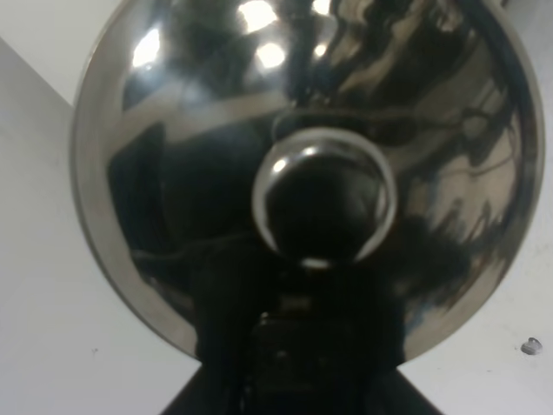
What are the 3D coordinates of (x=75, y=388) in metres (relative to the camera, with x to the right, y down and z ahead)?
(-0.146, 0.131, 0.387)

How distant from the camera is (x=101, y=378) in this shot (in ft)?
1.27

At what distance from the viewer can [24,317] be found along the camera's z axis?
383 mm

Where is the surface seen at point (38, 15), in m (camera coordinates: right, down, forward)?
(-0.148, -0.119, 0.333)

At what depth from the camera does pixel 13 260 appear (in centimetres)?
38.2

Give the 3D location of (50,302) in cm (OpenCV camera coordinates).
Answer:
(-16.3, 6.8, 38.5)

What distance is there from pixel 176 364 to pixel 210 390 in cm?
32.3

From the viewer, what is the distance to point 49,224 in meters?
0.39

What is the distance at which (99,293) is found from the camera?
0.39m

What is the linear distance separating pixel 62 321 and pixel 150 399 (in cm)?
8.6

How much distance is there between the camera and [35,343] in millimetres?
384

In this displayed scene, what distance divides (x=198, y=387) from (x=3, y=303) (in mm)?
345

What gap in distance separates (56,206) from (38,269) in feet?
0.15

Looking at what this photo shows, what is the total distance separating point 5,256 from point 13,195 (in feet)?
0.14

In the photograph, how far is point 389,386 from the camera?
0.09m

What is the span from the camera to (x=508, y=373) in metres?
0.34

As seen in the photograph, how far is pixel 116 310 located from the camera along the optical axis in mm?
390

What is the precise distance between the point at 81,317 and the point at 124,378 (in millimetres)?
55
